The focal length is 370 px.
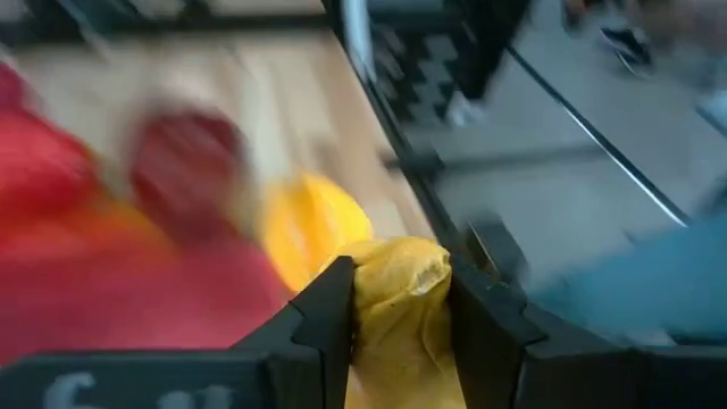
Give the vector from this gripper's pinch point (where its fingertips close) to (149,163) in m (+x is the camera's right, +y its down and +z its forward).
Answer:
(-0.122, -0.042, 0.079)

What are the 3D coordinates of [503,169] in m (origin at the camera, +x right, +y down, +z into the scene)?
(0.610, -0.169, 1.624)

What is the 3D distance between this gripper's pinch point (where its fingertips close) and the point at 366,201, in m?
0.22

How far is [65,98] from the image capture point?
0.39 meters

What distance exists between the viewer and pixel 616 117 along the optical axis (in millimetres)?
2001

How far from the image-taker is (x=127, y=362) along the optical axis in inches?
1.37

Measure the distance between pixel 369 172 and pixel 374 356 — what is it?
276mm

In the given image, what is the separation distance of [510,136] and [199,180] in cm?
181.6

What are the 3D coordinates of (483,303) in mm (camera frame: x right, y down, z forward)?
(24, 19, 74)

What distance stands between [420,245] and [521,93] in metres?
2.27

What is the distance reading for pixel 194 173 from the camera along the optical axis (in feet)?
0.64

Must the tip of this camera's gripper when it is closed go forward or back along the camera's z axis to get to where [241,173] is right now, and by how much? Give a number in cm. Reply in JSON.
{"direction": "forward", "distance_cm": 9.7}

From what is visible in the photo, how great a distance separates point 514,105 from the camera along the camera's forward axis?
1.99 m

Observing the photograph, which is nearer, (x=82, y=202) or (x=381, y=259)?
(x=381, y=259)

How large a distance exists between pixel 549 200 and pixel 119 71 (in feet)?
4.99

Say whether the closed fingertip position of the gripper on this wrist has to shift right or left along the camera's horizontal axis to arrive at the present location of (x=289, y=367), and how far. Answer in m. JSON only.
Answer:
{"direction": "left", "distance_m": 0.019}

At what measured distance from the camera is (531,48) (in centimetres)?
247.4

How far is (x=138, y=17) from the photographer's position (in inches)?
18.42

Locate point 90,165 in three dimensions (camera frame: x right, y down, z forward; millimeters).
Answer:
(-158, -25, 209)

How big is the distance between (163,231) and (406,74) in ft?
1.63

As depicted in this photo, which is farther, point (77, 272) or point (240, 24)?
point (240, 24)

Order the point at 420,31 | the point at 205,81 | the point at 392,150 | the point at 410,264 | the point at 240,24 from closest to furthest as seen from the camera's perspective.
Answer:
1. the point at 410,264
2. the point at 392,150
3. the point at 205,81
4. the point at 240,24
5. the point at 420,31

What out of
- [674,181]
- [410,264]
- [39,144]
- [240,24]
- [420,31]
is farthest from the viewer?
[674,181]

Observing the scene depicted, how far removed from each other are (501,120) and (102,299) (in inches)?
76.30

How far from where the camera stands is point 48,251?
0.20m

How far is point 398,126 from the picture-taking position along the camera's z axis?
1.336 feet

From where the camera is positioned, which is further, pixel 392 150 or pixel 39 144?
pixel 392 150
